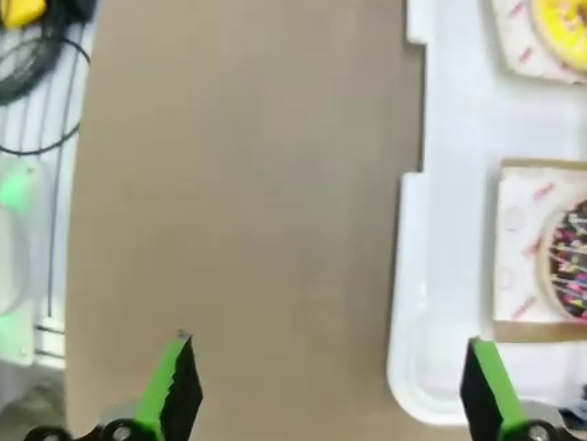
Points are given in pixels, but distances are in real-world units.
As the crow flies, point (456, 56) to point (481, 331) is 21 cm.
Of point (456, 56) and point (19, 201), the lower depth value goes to point (456, 56).
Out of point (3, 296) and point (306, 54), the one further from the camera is point (3, 296).
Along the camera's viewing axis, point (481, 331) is 34 cm out.
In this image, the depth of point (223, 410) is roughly 36 cm.
